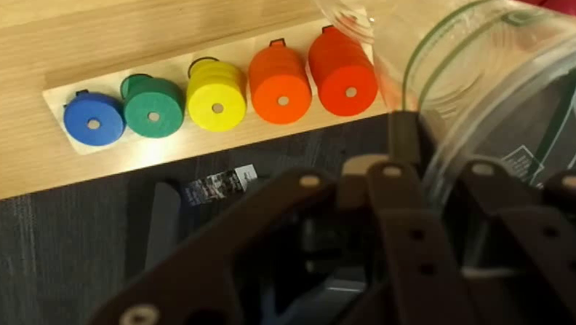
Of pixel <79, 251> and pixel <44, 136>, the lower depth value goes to pixel <44, 136>.
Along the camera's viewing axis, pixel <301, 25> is 33.4 cm out.
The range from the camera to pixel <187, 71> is 34.0 cm.
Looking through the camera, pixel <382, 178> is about 12.1 cm away.
